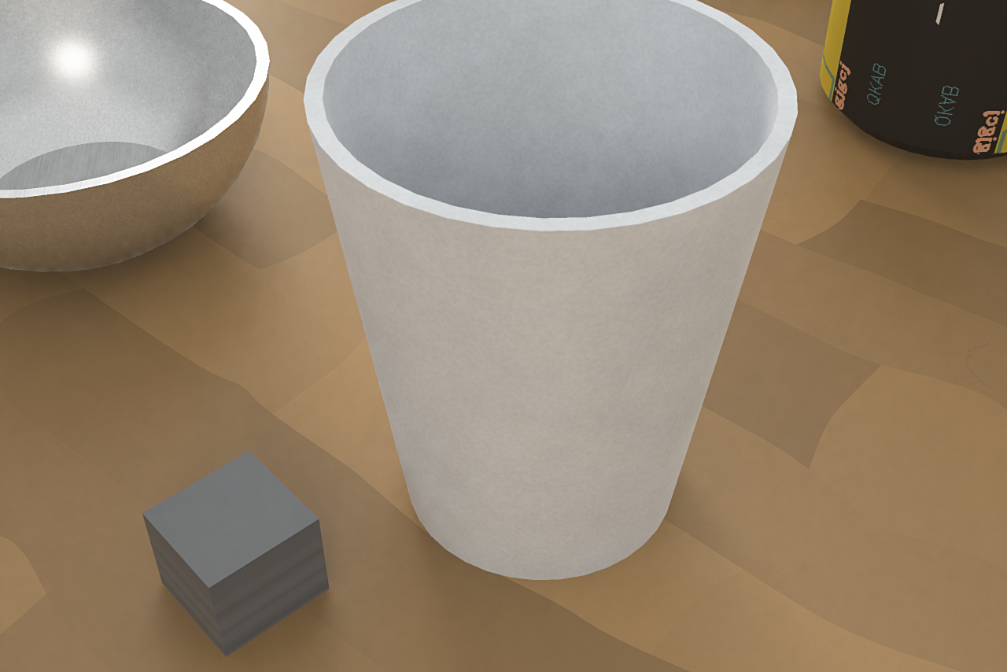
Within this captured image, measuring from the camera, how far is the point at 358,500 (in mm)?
265

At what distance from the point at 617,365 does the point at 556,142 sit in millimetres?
67

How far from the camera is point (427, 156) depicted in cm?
24.6

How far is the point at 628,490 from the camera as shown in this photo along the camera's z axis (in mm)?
234

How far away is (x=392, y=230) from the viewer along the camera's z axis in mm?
190

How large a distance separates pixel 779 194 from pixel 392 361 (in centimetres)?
16.3

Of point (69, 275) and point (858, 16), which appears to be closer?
point (69, 275)

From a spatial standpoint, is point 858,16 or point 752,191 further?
point 858,16

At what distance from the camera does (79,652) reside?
23.7 cm

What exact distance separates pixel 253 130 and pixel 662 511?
0.447ft

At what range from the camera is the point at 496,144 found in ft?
0.830

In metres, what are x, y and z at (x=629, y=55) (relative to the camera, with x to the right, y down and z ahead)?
(0.024, -0.052, 0.240)

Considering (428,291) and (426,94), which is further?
(426,94)

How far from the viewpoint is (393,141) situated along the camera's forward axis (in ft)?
0.781

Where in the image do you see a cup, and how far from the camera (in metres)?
(547, 317), 0.192 metres

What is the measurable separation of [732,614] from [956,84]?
0.170 metres

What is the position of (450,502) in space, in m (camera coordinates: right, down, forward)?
(-0.010, 0.031, 0.240)

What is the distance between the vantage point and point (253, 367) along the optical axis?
0.296m
